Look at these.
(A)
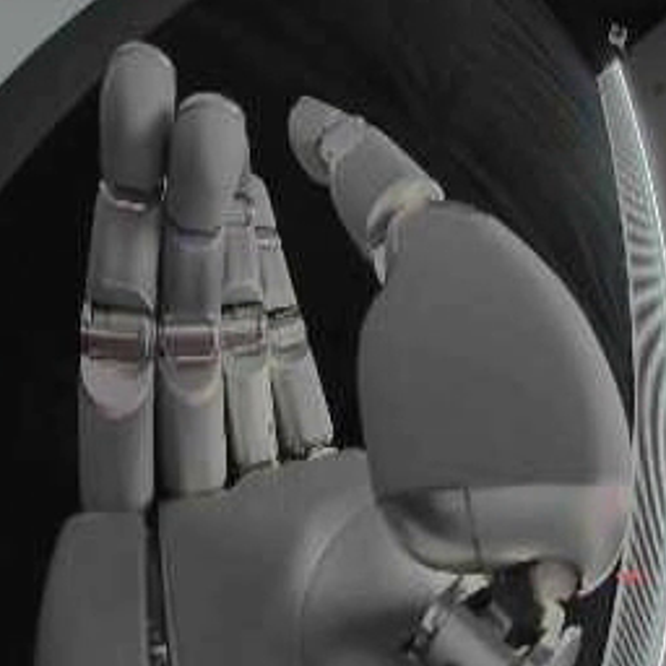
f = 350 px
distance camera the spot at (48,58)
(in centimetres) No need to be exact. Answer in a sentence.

Relative to the camera, the spot at (48,58) sits at a depth of 13 cm.

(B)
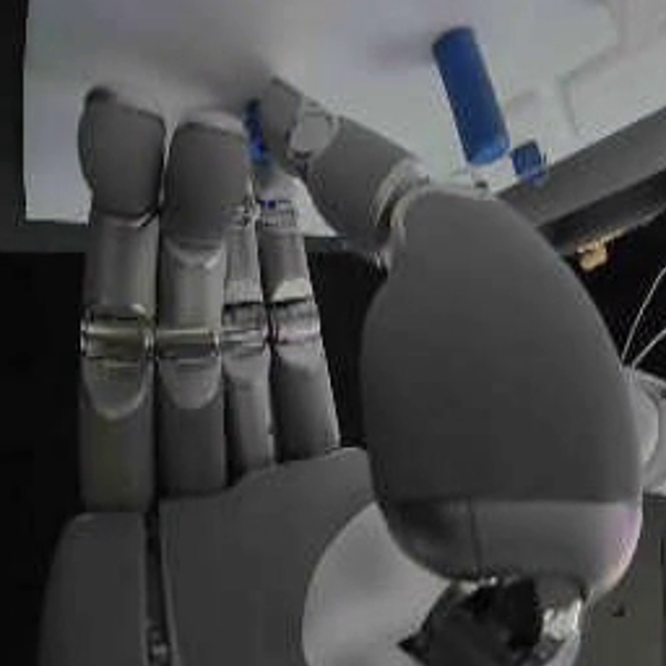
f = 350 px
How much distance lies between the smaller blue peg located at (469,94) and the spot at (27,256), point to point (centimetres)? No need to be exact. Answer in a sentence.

The real-world distance between the smaller blue peg located at (469,94) and the spot at (27,256) is approximately 29 cm.

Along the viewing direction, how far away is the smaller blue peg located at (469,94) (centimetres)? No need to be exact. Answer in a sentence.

From where the picture was taken, the smaller blue peg located at (469,94) is about 9 cm away.

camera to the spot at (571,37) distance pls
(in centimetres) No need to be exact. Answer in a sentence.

The estimated depth of the spot at (571,37) from the camera is 12 cm.

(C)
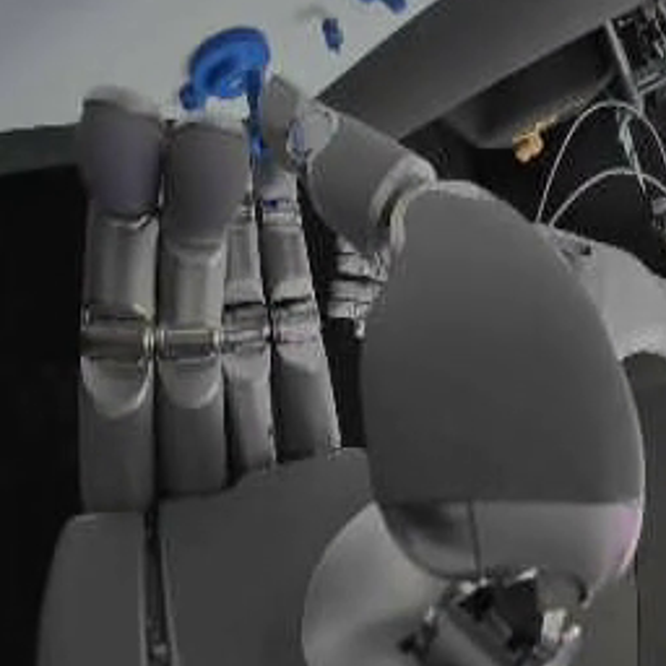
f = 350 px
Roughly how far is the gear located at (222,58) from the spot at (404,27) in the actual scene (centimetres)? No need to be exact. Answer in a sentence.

Taking depth into account, the gear located at (222,58) and the spot at (404,27) are 19 cm apart.

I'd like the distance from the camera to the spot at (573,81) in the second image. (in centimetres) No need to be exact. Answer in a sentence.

Measured from the camera, the spot at (573,81) in the second image is 15 cm away.

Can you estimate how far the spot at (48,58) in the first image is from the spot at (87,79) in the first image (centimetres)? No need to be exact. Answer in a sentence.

In the real scene, the spot at (87,79) in the first image and the spot at (48,58) in the first image are separated by 5 cm, point to point.

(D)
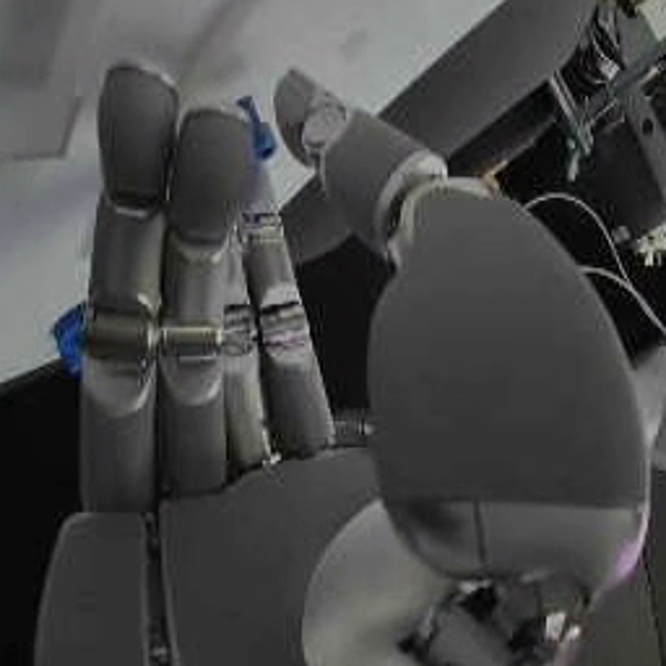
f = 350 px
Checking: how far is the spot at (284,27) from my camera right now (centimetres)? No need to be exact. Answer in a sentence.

From the look of it, the spot at (284,27) is 10 cm from the camera.

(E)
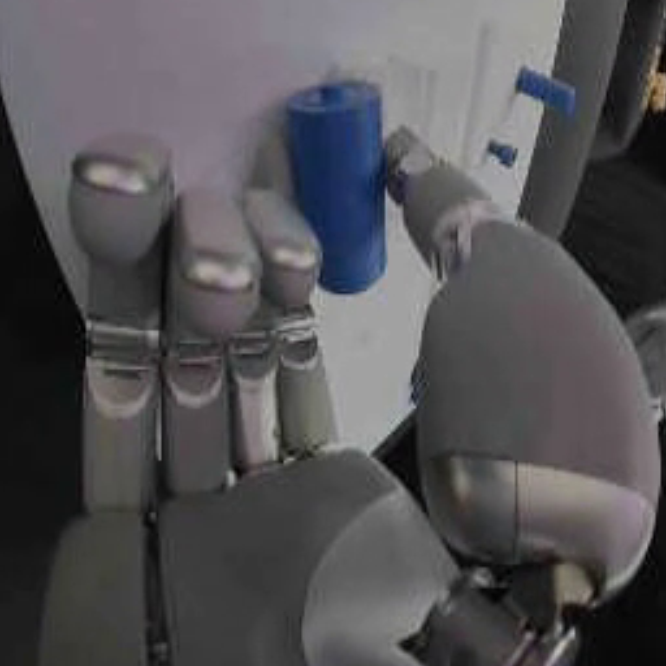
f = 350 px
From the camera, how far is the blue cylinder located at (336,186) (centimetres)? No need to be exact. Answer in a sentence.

Relative to the camera, the blue cylinder located at (336,186) sits at a depth of 11 cm.

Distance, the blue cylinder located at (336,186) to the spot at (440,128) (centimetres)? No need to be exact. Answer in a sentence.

The 3D distance between the blue cylinder located at (336,186) and the spot at (440,128) comes to 10 cm.

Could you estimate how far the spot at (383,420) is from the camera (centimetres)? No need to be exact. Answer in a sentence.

From the look of it, the spot at (383,420) is 34 cm from the camera.

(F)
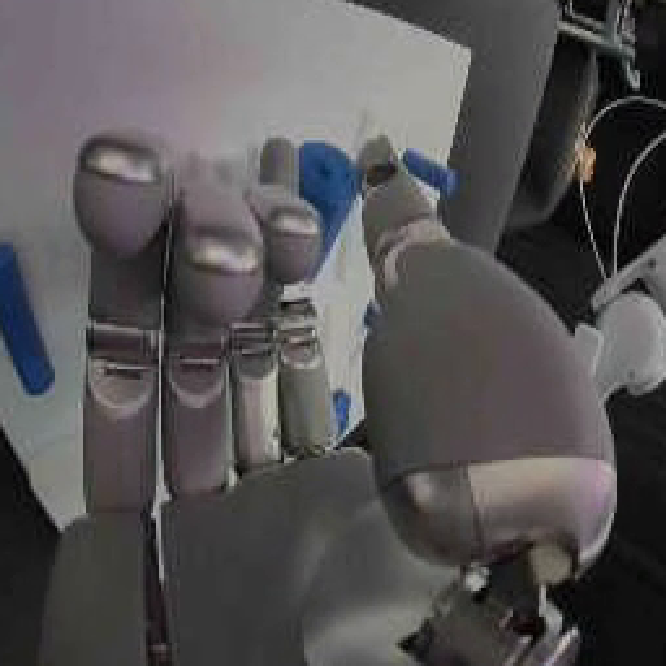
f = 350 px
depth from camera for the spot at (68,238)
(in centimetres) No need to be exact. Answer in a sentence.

Along the camera's viewing axis, the spot at (68,238) is 11 cm out.

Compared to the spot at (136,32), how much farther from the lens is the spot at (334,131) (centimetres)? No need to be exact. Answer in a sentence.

The spot at (334,131) is more remote from the camera than the spot at (136,32) by 10 cm.

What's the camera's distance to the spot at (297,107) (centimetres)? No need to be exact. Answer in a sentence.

The estimated depth of the spot at (297,107) from the camera is 17 cm.

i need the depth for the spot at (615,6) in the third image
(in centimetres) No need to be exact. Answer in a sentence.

Measured from the camera, the spot at (615,6) in the third image is 34 cm away.

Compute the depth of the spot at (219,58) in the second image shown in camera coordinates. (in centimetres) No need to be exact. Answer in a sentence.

Seen from the camera, the spot at (219,58) in the second image shown lies at a depth of 9 cm.

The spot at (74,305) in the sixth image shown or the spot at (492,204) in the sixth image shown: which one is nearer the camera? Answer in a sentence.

Looking at the spot at (74,305) in the sixth image shown and the spot at (492,204) in the sixth image shown, what sits nearer the lens is the spot at (74,305) in the sixth image shown.

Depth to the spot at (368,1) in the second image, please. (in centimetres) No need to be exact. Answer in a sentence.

The estimated depth of the spot at (368,1) in the second image from the camera is 8 cm.

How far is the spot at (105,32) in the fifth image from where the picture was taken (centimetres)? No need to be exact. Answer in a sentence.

In camera coordinates, the spot at (105,32) in the fifth image has a depth of 7 cm.

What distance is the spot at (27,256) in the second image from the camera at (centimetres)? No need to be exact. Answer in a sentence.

The spot at (27,256) in the second image appears at a camera distance of 19 cm.

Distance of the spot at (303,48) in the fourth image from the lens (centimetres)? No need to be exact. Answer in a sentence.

Along the camera's viewing axis, the spot at (303,48) in the fourth image is 11 cm out.

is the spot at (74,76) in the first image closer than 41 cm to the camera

yes

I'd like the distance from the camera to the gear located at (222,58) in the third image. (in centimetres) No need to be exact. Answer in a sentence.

The z-distance from the camera to the gear located at (222,58) in the third image is 19 cm.

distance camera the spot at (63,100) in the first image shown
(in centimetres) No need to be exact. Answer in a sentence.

The camera is separated from the spot at (63,100) in the first image shown by 17 cm.

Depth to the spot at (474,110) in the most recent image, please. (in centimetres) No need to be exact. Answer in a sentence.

The estimated depth of the spot at (474,110) in the most recent image from the camera is 33 cm.

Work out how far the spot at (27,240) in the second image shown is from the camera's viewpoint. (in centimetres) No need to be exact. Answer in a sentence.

Along the camera's viewing axis, the spot at (27,240) in the second image shown is 18 cm out.

